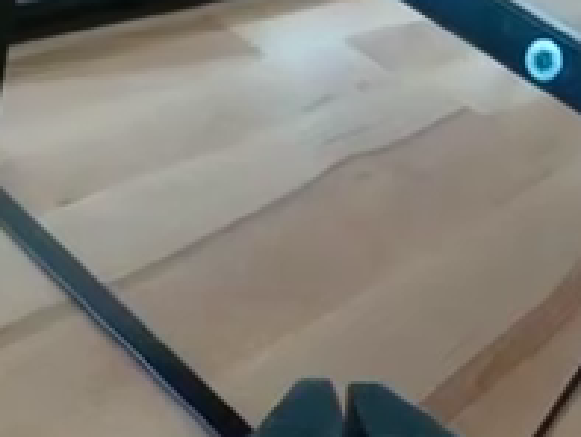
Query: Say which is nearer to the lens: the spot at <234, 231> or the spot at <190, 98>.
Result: spot at <234, 231>
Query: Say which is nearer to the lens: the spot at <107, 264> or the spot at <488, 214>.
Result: spot at <107, 264>
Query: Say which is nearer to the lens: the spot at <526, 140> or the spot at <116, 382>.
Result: spot at <116, 382>
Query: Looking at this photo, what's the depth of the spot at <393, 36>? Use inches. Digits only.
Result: 21
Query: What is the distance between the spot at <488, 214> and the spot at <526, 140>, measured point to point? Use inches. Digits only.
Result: 3
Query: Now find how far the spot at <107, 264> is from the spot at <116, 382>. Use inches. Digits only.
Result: 2
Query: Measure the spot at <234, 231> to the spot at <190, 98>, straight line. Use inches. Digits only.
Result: 4
